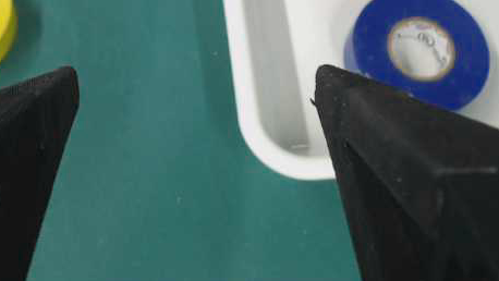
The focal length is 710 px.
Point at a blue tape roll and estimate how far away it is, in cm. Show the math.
Location: (417, 19)
Edges: (358, 16), (488, 71)
Span in the image = √((488 - 358)² + (71 - 16)²) = 141 px
Actual span ≈ 7.2 cm
Depth = focal length · actual span / span in the image = 710 · 7.2 / 141 = 36.3 cm
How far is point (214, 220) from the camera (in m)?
0.338
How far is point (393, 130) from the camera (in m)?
0.107
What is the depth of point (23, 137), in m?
0.122
